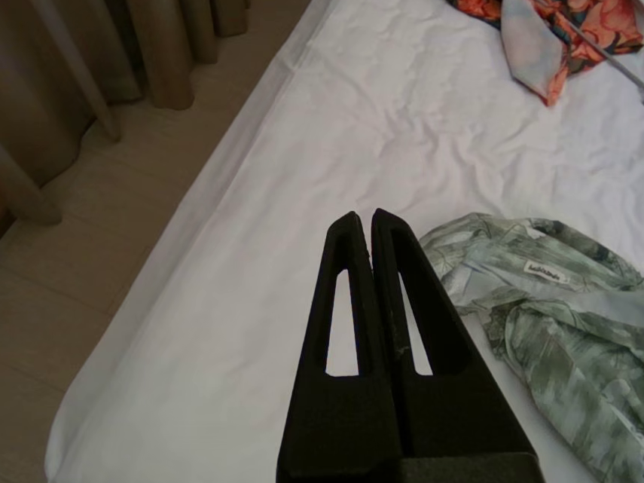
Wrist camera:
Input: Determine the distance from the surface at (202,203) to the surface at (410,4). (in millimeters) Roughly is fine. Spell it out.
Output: Five hundred fifty-three millimetres.
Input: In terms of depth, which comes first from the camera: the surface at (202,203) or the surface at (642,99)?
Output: The surface at (202,203).
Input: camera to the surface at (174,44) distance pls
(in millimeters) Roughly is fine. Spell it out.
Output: One thousand three hundred six millimetres.
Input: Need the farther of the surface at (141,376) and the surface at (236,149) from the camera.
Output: The surface at (236,149).
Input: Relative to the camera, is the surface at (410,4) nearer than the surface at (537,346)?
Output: No.
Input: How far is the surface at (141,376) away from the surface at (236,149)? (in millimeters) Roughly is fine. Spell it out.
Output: Three hundred thirty-nine millimetres.
